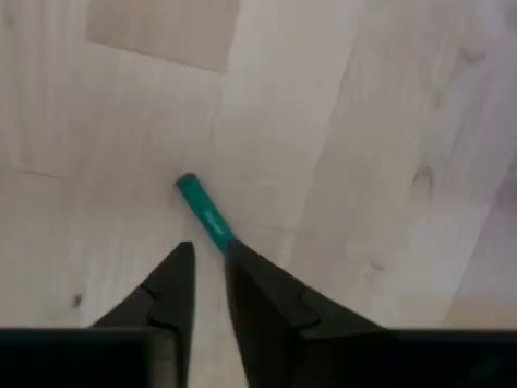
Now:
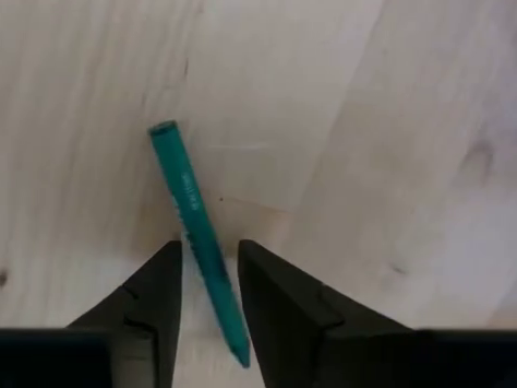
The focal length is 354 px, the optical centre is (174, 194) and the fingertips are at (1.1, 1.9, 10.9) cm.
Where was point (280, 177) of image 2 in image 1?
[282, 205]
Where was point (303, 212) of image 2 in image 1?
[303, 229]
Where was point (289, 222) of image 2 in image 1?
[293, 236]
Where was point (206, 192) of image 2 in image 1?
[229, 220]
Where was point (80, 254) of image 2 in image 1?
[135, 277]
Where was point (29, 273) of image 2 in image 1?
[99, 296]
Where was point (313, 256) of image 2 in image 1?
[313, 261]
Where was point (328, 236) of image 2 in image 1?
[323, 245]
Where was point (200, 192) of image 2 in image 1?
[224, 222]
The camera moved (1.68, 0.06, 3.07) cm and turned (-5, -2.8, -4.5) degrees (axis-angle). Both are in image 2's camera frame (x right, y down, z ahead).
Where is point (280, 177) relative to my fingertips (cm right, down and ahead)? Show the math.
In image 1: (282, 205)
Lens distortion: small
Without the rotation = (282, 205) rotated by (5, 2.8, 4.5) degrees = (301, 183)
Shift in x = 301 − 280 = 21 px
Pixels from centre = 301 − 174 = 127 px
Depth = (focal length × move right − pixels from centre × move ahead) ÷ shift = (354 × 1.68 − 127 × 3.07) ÷ 21 = (594.72 − 389.89) ÷ 21 = 204.83 ÷ 21 = 9.8 cm
Right of the camera = (x − centre x) × depth ÷ focal length = (280 − 174) × 9.8 ÷ 354 = 2.9 cm
Down from the camera = (y − centre y) × depth ÷ focal length = (177 − 194) × 9.8 ÷ 354 = -0.5 cm
Offset = (right, down, depth) − fingertips = (2.9, -0.5, 9.8) − (1.1, 1.9, 10.9) = (1.8, -2.4, -1.1) cm
If I closed now, would that point be between the fingertips? no
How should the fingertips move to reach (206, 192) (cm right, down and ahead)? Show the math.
In image 1: (229, 220)
Lens distortion: small
Without the rotation = (229, 220) rotated by (5, 2.8, 4.5) degrees = (246, 194)
Shift in x = 246 − 206 = 40 px
Pixels from centre = 246 − 174 = 72 px
Depth = (focal length × move right − pixels from centre × move ahead) ÷ shift = (354 × 1.68 − 72 × 3.07) ÷ 40 = (594.72 − 221.04) ÷ 40 = 373.68 ÷ 40 = 9.3 cm
Right of the camera = (x − centre x) × depth ÷ focal length = (206 − 174) × 9.3 ÷ 354 = 0.8 cm
Down from the camera = (y − centre y) × depth ÷ focal length = (192 − 194) × 9.3 ÷ 354 = -0.1 cm
Offset = (right, down, depth) − fingertips = (0.8, -0.1, 9.3) − (1.1, 1.9, 10.9) = (-0.3, -2.0, -1.6) cm
If I closed now, would that point be between the fingertips? no
